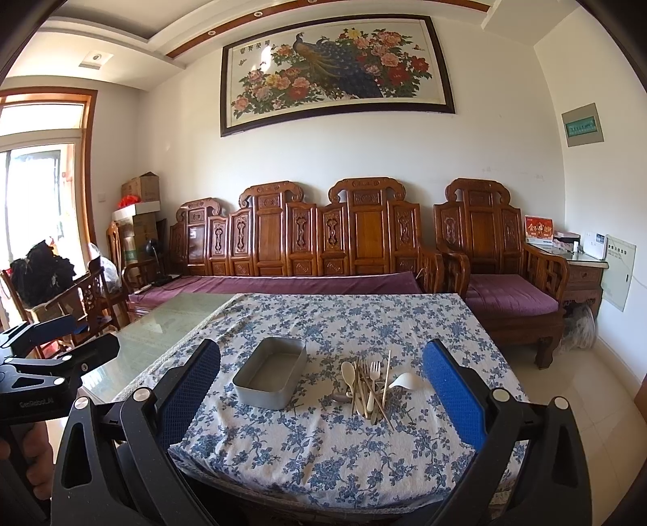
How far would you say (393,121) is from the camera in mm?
1472

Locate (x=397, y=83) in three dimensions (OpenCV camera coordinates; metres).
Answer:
(0.540, -1.360, 1.351)

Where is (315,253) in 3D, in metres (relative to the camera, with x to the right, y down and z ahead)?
(-0.046, -0.136, 1.725)

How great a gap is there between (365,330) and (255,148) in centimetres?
165.0

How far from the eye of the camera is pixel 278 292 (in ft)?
4.740

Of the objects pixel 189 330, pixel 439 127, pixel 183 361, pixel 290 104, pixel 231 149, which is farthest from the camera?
pixel 231 149

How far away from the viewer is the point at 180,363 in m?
0.612

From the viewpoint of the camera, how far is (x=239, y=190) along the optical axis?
6.075 feet

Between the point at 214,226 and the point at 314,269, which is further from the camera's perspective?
the point at 214,226

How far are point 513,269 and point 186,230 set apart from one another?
266.5 cm

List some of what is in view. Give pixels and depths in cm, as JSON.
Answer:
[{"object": "armchair", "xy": [505, 291], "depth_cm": 109.3}, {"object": "white spoon", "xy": [407, 381], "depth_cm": 48.0}]

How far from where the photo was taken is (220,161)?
1.816 metres

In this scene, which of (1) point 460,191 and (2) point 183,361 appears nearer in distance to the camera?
(2) point 183,361

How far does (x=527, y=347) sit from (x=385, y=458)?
1.277 m

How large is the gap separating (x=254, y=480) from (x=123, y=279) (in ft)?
6.214

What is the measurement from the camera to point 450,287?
1197mm

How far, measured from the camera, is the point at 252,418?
0.438 m

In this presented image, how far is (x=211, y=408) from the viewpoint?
1.489 feet
